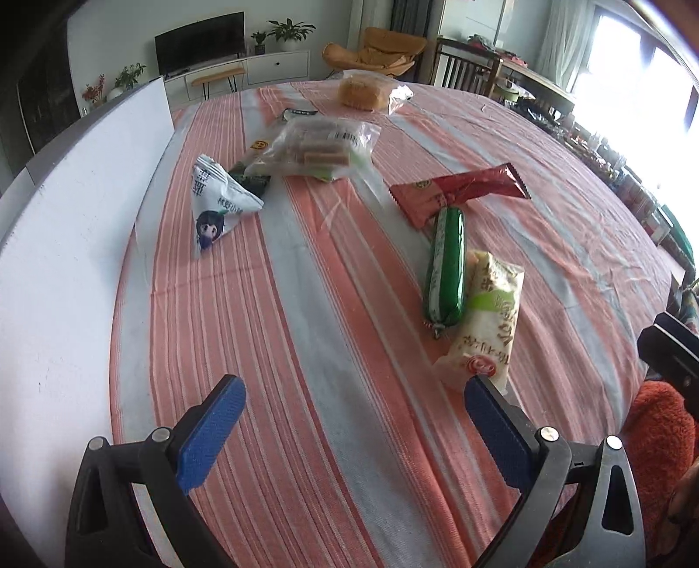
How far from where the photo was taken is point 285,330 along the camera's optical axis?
138 millimetres

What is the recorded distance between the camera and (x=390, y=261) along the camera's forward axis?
0.169 meters

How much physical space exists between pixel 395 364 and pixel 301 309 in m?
0.058

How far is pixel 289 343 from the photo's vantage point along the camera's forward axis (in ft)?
0.441

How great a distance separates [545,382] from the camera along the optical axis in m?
0.130

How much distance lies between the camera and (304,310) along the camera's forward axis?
145 millimetres

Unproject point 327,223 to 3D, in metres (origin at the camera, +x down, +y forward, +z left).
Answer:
(-0.053, 0.183, 0.018)

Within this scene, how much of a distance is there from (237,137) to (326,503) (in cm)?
35.7

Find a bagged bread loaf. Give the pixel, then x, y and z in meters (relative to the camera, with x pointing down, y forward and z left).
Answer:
(367, 91), at (-0.296, 0.299, -0.020)

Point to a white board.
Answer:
(66, 262)

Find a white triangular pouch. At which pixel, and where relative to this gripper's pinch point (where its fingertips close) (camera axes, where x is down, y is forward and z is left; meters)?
(218, 205), offset (-0.095, 0.018, 0.085)

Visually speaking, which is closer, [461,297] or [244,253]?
[461,297]

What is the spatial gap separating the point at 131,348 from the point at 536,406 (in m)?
0.244

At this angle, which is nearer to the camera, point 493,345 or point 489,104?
point 493,345

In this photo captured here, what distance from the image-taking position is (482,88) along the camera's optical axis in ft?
4.531

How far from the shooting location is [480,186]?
18.4 centimetres

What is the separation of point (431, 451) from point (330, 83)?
2.055 ft

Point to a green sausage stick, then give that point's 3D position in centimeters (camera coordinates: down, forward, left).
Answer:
(445, 267), at (-1.8, 14.3, -5.1)

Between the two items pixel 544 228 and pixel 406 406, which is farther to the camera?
pixel 544 228

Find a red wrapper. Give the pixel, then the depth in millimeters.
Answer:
(458, 190), 181 millimeters

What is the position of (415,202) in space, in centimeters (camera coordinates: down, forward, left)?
(-7.2, 18.6, -4.6)

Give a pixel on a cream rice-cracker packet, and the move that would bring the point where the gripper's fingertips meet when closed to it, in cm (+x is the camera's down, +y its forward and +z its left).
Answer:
(485, 323), offset (-2.3, -0.1, -7.0)

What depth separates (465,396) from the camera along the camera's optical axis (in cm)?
10.9
